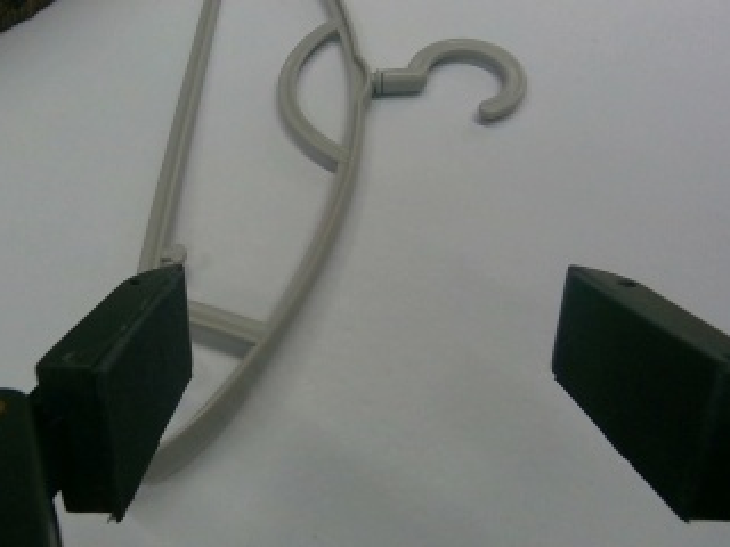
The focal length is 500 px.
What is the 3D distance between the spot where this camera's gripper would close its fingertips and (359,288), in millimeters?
102

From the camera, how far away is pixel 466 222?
0.768ft

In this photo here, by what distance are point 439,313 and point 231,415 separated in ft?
0.305

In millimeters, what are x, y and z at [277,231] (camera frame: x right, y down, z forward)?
(-41, -20, 229)

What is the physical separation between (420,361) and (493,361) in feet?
0.093

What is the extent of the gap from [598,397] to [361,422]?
109 mm

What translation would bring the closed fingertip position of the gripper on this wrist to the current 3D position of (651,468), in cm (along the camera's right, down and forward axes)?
(4.5, 2.4, -3.2)

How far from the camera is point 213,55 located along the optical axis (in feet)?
0.970

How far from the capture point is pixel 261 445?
0.180 m

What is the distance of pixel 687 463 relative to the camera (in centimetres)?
7.4

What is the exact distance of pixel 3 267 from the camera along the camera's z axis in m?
0.216

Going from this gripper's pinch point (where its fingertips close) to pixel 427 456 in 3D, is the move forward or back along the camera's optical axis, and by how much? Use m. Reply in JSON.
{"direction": "forward", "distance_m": 0.068}

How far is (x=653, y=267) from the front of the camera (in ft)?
0.733

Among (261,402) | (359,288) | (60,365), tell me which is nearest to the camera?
(60,365)

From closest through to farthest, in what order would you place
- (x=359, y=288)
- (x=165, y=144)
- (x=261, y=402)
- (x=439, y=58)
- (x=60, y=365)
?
(x=60, y=365) < (x=261, y=402) < (x=359, y=288) < (x=165, y=144) < (x=439, y=58)

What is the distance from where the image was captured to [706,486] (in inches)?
2.88

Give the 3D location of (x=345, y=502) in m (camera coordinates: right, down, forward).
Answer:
(-0.007, 0.079, 0.172)

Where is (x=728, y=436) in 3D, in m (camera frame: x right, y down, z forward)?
(0.049, 0.022, 0.071)

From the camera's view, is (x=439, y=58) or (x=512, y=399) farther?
(x=439, y=58)

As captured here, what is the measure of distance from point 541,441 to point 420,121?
0.168 meters

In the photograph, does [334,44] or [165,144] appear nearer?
[165,144]

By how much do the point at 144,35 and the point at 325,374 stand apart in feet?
0.839

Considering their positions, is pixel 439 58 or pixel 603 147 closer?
pixel 603 147

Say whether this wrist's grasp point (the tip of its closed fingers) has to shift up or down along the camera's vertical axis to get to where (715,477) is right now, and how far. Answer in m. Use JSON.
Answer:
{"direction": "down", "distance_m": 0.022}

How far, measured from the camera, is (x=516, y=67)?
0.286 meters

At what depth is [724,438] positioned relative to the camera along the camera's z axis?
0.071 meters

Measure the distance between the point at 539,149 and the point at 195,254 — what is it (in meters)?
0.178
